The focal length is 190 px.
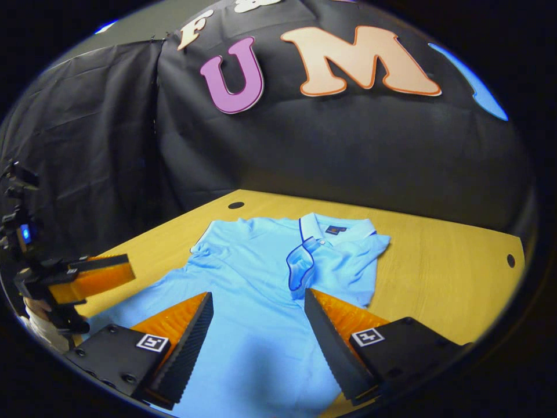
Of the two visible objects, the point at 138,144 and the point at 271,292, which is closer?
the point at 271,292

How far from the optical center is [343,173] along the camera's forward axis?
461mm

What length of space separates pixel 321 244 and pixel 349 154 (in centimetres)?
26.1

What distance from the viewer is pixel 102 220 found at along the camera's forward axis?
0.502 meters

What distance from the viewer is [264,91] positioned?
0.428 meters

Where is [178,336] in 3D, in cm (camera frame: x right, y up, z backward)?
(-5.0, -7.6, -6.4)

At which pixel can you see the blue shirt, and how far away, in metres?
(257, 278), 0.277 metres

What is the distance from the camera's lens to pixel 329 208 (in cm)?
49.6

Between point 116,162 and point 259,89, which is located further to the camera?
point 116,162

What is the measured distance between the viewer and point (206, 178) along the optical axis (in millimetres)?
750

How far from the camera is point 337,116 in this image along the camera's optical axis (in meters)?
0.381

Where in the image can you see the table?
(443,273)

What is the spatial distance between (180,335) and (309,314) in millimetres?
99

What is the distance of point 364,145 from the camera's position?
1.274 ft

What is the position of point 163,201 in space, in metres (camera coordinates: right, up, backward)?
(-0.569, 0.045, -0.797)

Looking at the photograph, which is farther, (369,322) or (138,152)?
(138,152)

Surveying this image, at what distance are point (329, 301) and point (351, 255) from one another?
19.8 centimetres

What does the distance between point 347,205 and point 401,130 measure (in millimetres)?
276

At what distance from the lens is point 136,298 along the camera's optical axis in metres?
0.228
